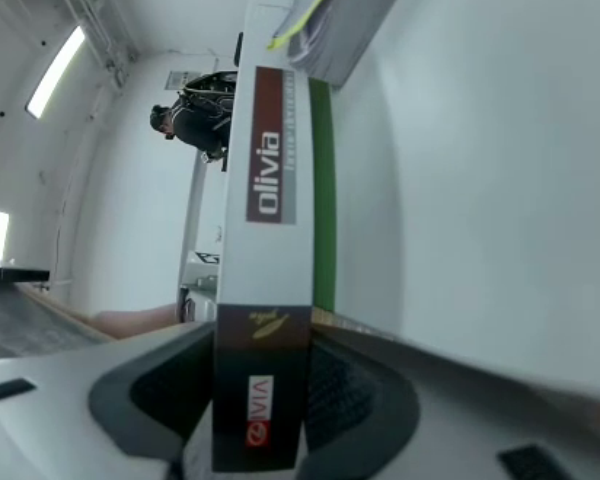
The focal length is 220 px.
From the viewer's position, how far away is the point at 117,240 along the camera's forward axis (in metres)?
2.276

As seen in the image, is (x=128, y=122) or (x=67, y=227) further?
(x=128, y=122)

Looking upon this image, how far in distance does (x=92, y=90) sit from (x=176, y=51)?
1.622 metres

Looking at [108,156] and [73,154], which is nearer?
[73,154]

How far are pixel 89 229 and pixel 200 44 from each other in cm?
344.6

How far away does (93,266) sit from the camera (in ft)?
7.018

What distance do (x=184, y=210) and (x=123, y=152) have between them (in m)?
1.339

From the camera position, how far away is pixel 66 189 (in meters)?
1.662

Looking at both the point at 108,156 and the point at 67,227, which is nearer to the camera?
the point at 67,227

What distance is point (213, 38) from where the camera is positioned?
2.482m

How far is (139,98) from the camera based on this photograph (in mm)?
2424

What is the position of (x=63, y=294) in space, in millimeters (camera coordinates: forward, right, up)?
(1855, -3038, -839)

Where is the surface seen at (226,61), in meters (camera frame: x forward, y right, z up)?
(2.922, -1.147, 3.086)

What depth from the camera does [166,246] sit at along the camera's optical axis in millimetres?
2502

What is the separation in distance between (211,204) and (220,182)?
1.099 feet

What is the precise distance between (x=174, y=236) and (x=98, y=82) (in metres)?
2.762

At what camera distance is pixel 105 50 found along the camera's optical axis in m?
1.639

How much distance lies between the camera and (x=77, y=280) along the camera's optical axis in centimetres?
203.9

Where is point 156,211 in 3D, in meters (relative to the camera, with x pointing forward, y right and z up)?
(2.478, -1.878, 0.352)

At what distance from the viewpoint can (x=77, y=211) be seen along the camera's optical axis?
2050 millimetres

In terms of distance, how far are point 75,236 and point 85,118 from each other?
68.38 inches
